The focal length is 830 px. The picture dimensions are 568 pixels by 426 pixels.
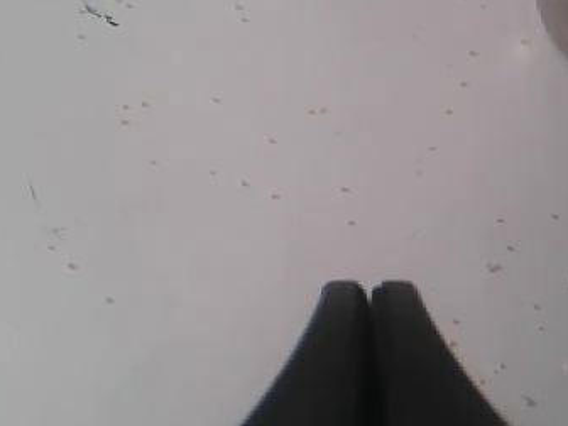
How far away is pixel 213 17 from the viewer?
302mm

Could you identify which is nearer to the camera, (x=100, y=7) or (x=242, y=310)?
(x=242, y=310)

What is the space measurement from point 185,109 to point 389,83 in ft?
0.24

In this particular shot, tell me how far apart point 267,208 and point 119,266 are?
51 millimetres

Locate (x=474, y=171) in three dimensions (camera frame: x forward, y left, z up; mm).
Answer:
(287, -67, 14)

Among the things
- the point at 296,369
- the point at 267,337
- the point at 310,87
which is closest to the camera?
the point at 296,369

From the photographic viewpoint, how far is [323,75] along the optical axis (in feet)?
0.97

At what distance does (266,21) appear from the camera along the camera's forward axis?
302 millimetres

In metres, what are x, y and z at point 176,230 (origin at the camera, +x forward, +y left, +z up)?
(0.280, 0.035, -0.005)

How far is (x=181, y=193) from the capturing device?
284 millimetres

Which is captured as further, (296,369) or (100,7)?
(100,7)

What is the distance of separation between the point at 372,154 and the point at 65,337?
115mm

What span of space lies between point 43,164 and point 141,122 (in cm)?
3.4

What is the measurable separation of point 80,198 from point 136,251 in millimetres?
26

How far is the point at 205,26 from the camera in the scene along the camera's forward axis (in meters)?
0.30

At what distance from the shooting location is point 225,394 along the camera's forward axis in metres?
0.27

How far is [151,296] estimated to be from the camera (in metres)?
0.27

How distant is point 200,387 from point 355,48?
129mm

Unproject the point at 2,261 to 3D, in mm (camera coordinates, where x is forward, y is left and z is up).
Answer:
(276, 88, -14)

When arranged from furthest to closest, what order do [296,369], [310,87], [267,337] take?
[310,87] > [267,337] > [296,369]

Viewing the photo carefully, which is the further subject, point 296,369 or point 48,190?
point 48,190

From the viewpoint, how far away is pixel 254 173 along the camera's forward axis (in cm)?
28.6

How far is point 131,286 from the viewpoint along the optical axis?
275 millimetres
